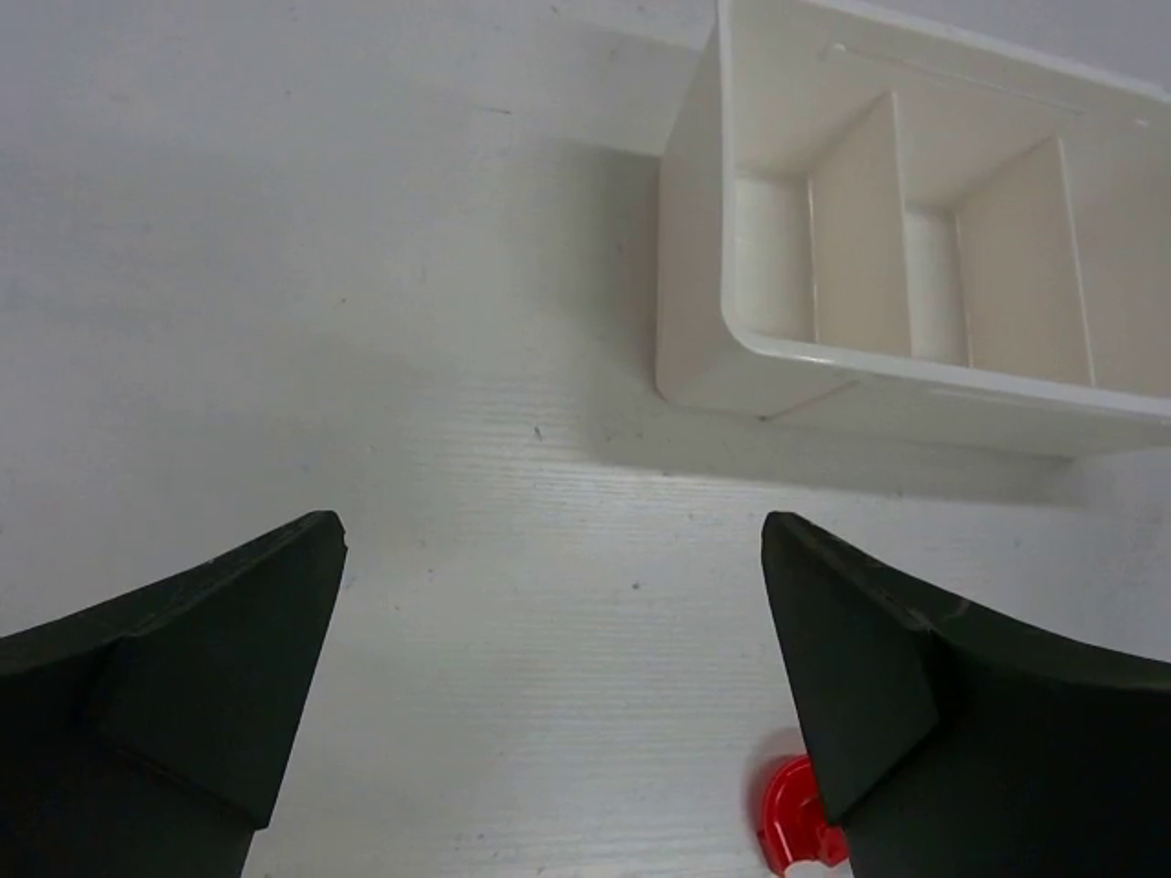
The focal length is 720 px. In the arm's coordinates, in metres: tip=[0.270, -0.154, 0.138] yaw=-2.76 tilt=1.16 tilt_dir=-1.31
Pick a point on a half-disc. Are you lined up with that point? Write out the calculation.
Half-disc: at (791, 824)
Spot straight below the gripper: (484, 578)
Gap right in the image ≈ 0.121 m
Gap up in the image ≈ -0.094 m
Image right, in the arm's axes = (cos(yaw), sin(yaw)) = (cos(-2.76), sin(-2.76)) = (-0.928, -0.372)
Image up, in the arm's axes = (-sin(yaw), cos(yaw)) = (0.372, -0.928)
Move = gap right × image right + gap up × image up = 0.121 × (-0.928, -0.372) + (-0.094) × (0.372, -0.928) = (-0.147, 0.042) m
Goal = tip + move = (0.270, -0.154) + (-0.147, 0.042) = (0.123, -0.112) m
Distance to move = √((-0.147)² + 0.042²) = 0.153 m
Lined up (within 0.02 m)? 0.153 ≥ 0.02, so no
